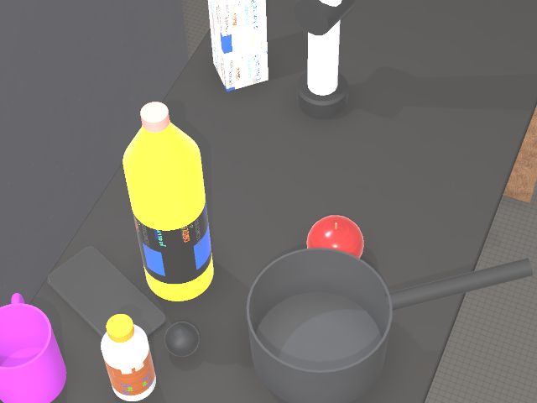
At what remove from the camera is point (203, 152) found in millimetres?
1526

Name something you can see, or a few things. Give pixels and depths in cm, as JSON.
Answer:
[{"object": "bottle", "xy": [169, 206], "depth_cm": 121.9}, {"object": "phone", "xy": [103, 293], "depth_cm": 137.7}]

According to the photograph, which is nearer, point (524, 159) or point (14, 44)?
point (14, 44)

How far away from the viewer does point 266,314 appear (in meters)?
1.358

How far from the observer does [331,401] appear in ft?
4.160

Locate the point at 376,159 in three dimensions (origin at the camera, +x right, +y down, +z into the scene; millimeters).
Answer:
(151, -59, 1512)

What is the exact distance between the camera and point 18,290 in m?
2.034

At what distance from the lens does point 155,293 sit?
1384mm

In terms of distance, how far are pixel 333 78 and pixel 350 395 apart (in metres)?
0.473

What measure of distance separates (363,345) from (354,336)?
17mm

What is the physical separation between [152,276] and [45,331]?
0.149 meters

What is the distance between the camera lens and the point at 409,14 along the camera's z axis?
168.7 cm

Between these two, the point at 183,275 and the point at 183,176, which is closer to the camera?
the point at 183,176

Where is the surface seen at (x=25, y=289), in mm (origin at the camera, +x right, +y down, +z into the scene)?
(-464, 167, 2060)

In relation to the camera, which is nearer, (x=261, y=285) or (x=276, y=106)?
(x=261, y=285)

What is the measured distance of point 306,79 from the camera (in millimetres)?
1560

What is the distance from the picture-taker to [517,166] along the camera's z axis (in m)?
2.271

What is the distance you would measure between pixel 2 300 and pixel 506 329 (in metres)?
0.981
